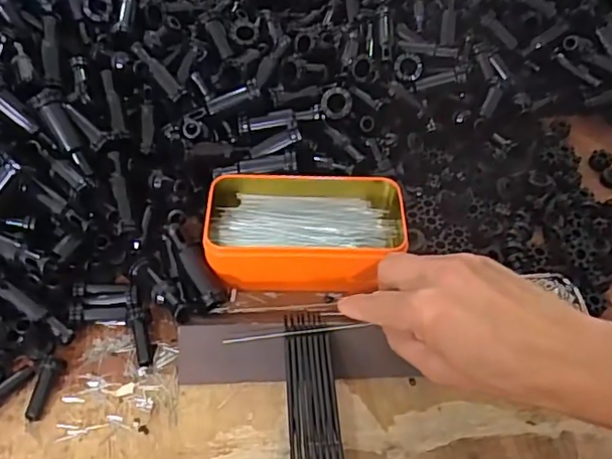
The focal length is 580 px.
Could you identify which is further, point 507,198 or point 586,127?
point 586,127

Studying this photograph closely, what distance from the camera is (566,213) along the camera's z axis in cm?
47.6

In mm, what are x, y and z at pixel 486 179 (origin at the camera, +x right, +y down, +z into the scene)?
(150, -41, 482)

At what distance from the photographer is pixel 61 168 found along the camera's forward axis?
414 millimetres

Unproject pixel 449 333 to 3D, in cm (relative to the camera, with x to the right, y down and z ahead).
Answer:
(7.6, 5.5, 30.6)

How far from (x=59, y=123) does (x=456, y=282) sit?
0.303 meters

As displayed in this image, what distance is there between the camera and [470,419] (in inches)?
14.83

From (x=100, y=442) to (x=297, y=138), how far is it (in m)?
0.251

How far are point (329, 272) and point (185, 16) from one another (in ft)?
0.872

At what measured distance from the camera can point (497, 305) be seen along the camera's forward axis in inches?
12.13

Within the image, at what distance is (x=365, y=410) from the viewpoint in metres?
0.376

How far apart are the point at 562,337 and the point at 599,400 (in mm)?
34

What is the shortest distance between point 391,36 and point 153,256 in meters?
0.291

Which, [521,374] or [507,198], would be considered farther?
[507,198]

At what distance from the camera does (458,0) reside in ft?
1.923

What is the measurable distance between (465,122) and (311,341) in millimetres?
257

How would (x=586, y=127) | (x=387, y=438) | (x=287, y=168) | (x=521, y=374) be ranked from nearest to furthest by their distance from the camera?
(x=521, y=374) < (x=387, y=438) < (x=287, y=168) < (x=586, y=127)

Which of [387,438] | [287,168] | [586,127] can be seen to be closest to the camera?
[387,438]

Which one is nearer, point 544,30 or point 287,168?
point 287,168

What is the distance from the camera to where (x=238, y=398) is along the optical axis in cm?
37.7

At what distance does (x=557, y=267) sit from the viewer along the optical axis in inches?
17.32

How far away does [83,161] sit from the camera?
42.4 cm

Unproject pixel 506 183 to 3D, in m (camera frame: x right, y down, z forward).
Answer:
(0.165, -0.038, 0.477)
